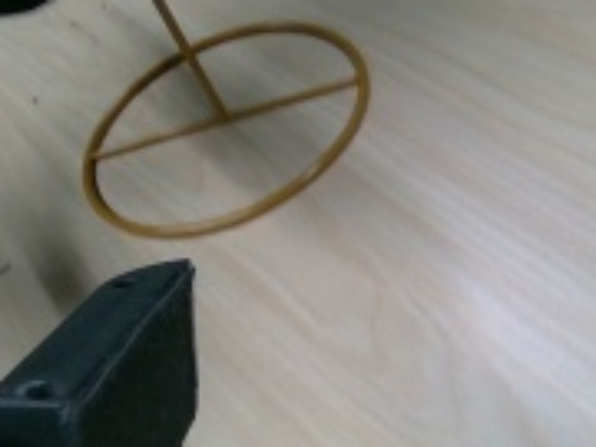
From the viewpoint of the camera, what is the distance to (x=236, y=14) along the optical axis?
0.461 m

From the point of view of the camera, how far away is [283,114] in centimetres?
37.8

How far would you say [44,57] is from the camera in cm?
51.3

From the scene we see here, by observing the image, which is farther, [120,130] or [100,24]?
[100,24]

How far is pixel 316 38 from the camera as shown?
1.357 ft

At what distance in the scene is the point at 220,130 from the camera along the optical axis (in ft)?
1.272

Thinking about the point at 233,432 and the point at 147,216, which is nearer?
the point at 233,432

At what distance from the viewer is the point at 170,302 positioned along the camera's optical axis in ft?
0.290

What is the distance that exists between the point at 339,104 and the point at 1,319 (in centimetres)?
19.2

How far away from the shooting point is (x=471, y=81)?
34.4cm

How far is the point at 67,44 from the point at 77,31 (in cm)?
1.4

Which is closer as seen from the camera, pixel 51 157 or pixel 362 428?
pixel 362 428

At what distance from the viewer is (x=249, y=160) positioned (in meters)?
0.362

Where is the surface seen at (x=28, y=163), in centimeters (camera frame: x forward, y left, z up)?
(43.1, 15.3, 3.4)

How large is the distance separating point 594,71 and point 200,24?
25.4 cm

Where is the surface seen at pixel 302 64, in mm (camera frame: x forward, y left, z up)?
(402, -4, 87)

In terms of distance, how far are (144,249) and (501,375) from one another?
18.2cm

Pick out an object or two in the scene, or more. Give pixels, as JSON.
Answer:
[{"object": "ring", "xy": [220, 127]}]
